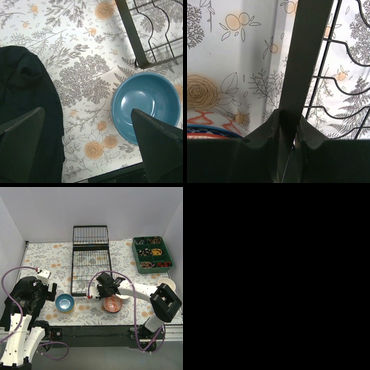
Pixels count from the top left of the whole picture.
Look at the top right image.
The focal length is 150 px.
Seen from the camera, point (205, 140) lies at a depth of 3.5 centimetres.
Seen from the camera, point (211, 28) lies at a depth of 12.9 centimetres.
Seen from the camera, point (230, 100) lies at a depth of 16.5 centimetres.
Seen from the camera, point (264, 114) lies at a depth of 18.4 centimetres.
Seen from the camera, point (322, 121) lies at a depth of 21.3 centimetres.
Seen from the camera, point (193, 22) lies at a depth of 12.5 centimetres.
